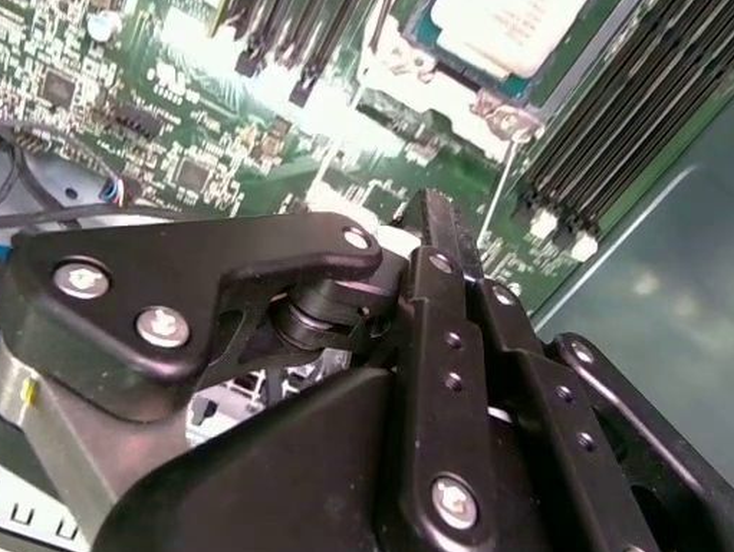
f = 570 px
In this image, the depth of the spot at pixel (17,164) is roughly 23.6 cm.
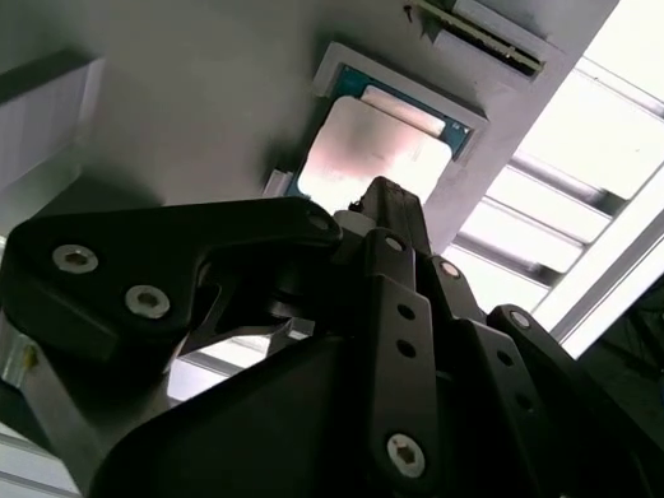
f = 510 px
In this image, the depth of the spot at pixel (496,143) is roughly 17.7 cm.
